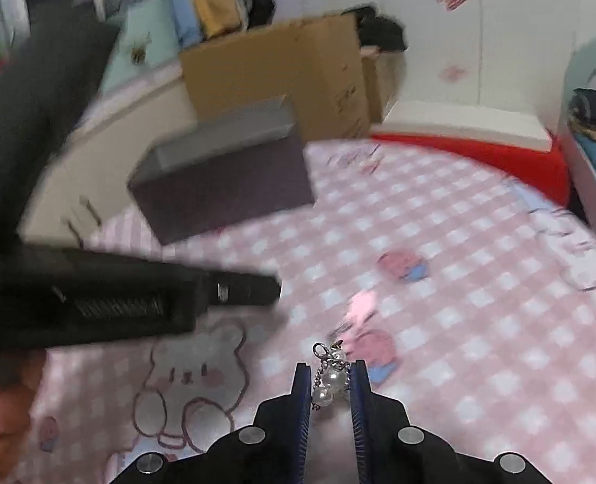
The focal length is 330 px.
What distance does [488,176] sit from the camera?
0.841 feet

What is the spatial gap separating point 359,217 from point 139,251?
0.200 metres

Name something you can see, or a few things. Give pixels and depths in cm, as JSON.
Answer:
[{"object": "pearl earring", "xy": [330, 378], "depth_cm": 12.4}]

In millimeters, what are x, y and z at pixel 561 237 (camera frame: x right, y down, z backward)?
(187, -11, -186)

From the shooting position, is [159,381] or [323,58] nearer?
[159,381]

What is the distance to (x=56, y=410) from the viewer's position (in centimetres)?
17.3

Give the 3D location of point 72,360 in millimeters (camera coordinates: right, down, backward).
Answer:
(-181, 84, -207)

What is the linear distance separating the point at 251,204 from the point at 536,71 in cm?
142.0

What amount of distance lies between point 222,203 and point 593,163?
1138mm

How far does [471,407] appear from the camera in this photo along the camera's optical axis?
0.409ft

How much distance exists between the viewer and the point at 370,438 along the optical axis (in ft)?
0.230

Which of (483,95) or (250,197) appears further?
(483,95)

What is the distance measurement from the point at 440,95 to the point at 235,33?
888 mm

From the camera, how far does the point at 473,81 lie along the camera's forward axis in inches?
45.97

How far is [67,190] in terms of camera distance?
2.175 feet

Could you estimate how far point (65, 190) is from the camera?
2.160 feet

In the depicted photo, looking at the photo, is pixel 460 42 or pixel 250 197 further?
pixel 460 42

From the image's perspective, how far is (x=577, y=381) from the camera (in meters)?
0.113
